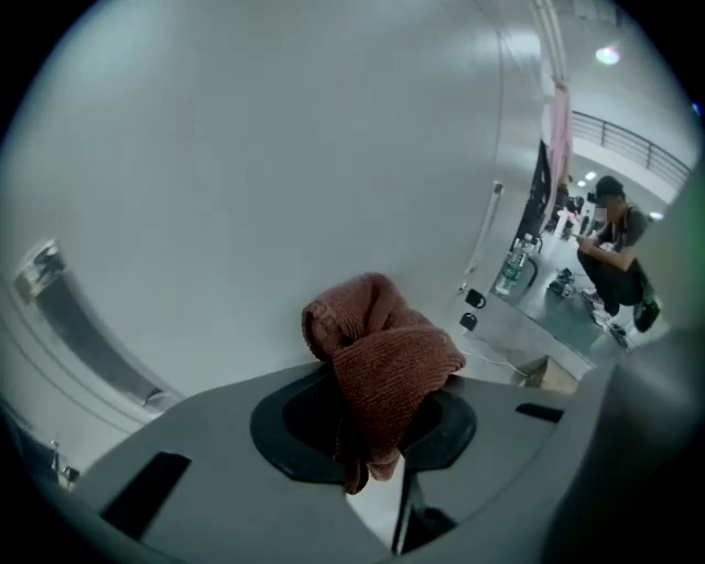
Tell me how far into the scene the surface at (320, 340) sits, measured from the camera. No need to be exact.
Around 95 mm
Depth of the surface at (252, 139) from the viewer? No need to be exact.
Around 40 mm
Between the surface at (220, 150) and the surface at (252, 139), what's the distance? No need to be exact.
Around 14 mm
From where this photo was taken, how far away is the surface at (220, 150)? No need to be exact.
Around 41 mm
